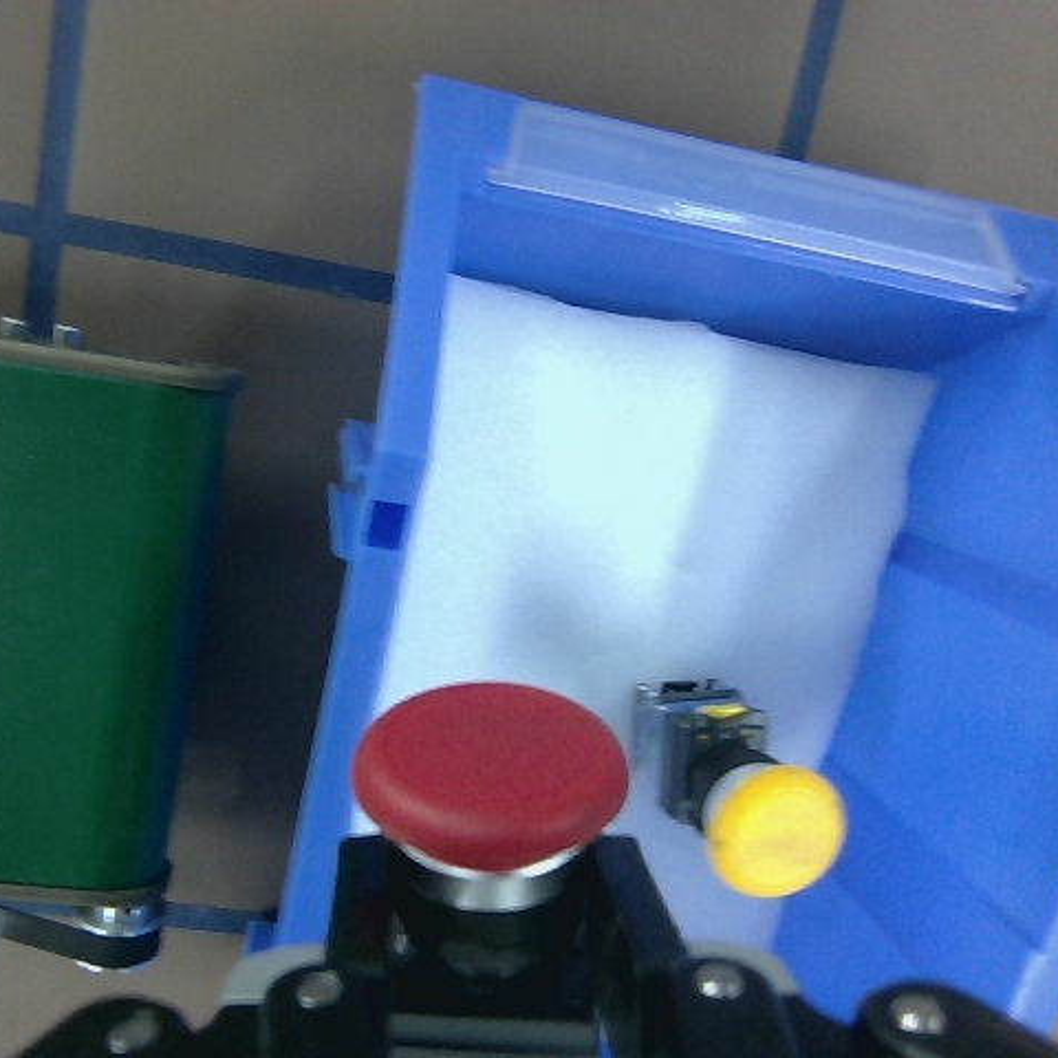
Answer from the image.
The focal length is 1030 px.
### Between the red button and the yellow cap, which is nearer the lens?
The red button.

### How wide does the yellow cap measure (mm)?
37 mm.

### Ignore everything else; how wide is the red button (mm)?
41 mm.

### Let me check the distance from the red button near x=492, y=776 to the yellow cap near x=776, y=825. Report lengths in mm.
158 mm.

